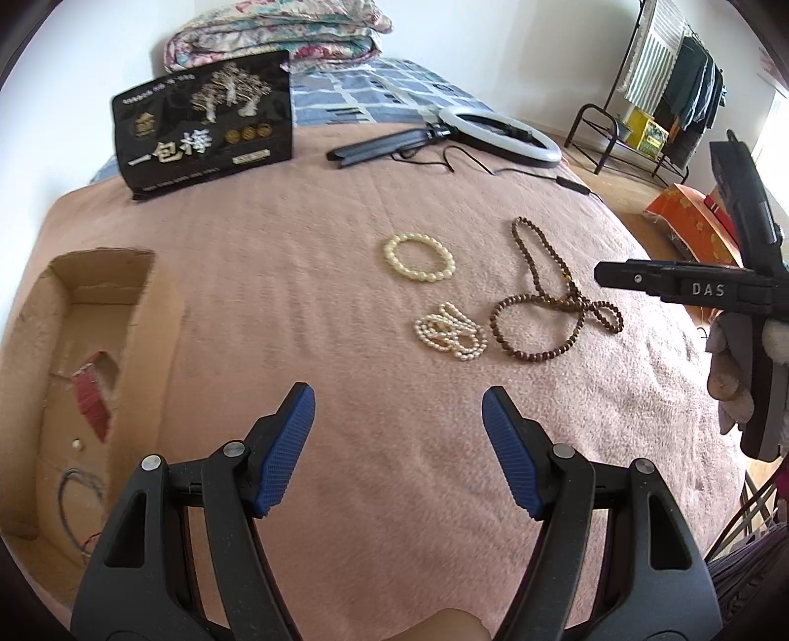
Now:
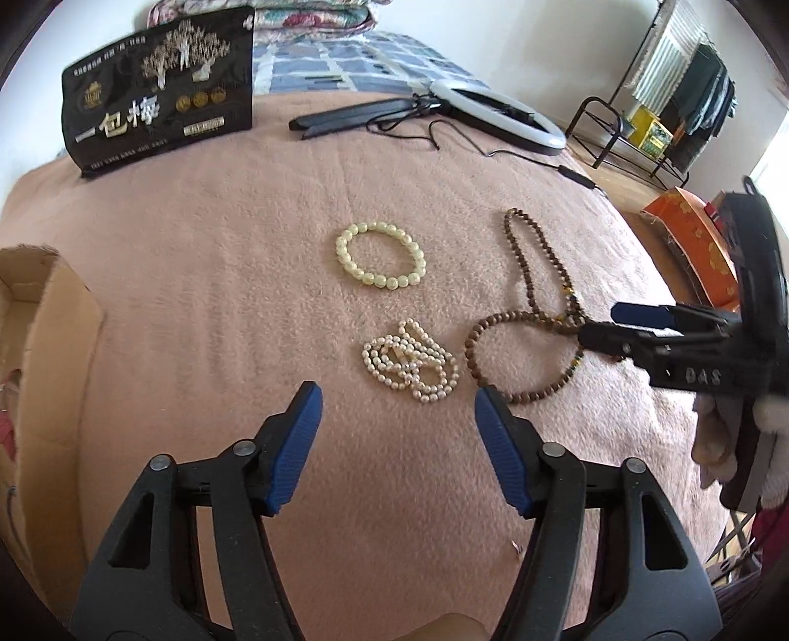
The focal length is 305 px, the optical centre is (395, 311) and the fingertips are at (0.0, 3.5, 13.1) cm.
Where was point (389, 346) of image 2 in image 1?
[434, 321]
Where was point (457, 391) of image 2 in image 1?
[487, 352]
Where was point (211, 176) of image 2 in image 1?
[267, 199]
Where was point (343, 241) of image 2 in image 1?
[390, 248]
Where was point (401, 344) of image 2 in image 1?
[442, 319]
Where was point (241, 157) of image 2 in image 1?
[290, 183]
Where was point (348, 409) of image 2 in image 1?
[408, 366]
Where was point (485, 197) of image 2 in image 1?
[495, 210]
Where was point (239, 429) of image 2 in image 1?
[326, 386]
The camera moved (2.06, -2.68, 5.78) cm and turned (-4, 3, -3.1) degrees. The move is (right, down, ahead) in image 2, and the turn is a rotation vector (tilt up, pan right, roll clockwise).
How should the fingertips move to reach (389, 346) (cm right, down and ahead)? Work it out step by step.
In image 1: (434, 321)
Lens distortion: small
With the camera's turn undone = (434, 321) rotated by (4, -3, 3.1) degrees = (418, 301)
Disparity in y = 301 - 346 = -45 px
Pixels from centre = 301 - 311 = -10 px
Depth = (focal length × move down - pixels from centre × move ahead) / disparity = (305 × (-2.68) - (-10) × 5.78) / (-45) = (-817.4 - (-57.8)) / (-45) = -759.6 / (-45) = 16.9 cm
Right of the camera = (x - centre x) × depth / focal length = (389 - 395) × 16.9 / 305 = -0.3 cm
Down from the camera = (y - centre y) × depth / focal length = (346 - 311) × 16.9 / 305 = 1.9 cm
From the fingertips = (right, down, depth) - fingertips = (-0.3, 1.9, 16.9) - (0.0, 3.5, 13.1) = (-0.3, -1.6, 3.8) cm
Between the fingers? no
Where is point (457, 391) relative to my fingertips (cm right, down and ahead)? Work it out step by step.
In image 1: (487, 352)
Lens distortion: small
With the camera's turn undone = (487, 352) rotated by (4, -3, 3.1) degrees = (468, 334)
Disparity in y = 334 - 391 = -57 px
Pixels from centre = 334 - 311 = 23 px
Depth = (focal length × move down - pixels from centre × move ahead) / disparity = (305 × (-2.68) - 23 × 5.78) / (-57) = (-817.4 - 132.94) / (-57) = -950.34 / (-57) = 16.7 cm
Right of the camera ≈ 3.5 cm
Down from the camera ≈ 4.6 cm
From the fingertips = (right, down, depth) - fingertips = (3.5, 4.6, 16.7) - (0.0, 3.5, 13.1) = (3.5, 1.1, 3.6) cm
Between the fingers? no
